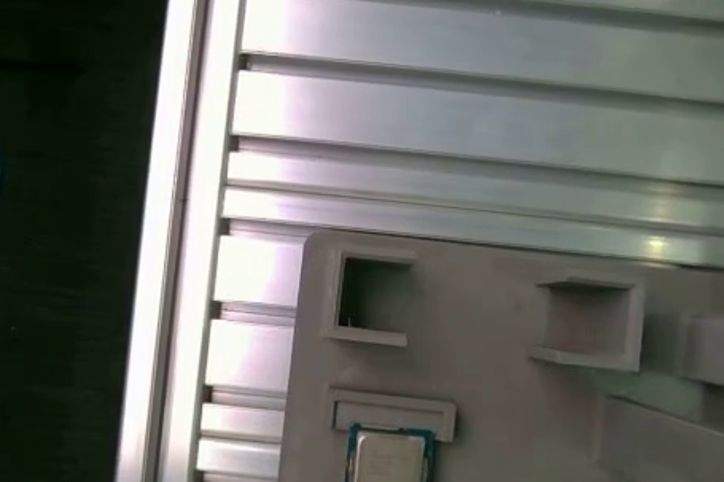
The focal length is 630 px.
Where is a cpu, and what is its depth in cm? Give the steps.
Position in the image: (389, 468)
Edge pixels: (348, 464), (432, 473)
Size in the image = sqrt((432 - 348)**2 + (473 - 464)**2) = 84 px
Real size ~ 3.7 cm
Depth = focal length * real size / size in the image = 630 * 3.7 / 84 = 27.8 cm
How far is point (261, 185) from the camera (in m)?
0.301
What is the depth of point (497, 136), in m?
0.299
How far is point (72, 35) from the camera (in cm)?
117.8
